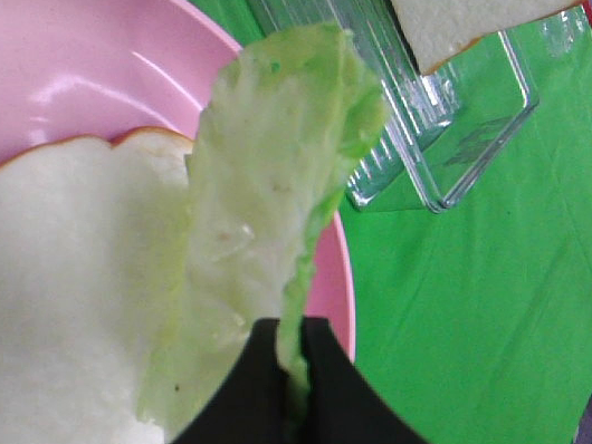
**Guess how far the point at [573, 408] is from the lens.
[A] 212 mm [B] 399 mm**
B

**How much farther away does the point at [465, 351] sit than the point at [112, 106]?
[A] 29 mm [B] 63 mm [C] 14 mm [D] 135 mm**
D

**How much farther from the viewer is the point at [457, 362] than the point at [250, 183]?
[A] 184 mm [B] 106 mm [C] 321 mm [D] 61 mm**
A

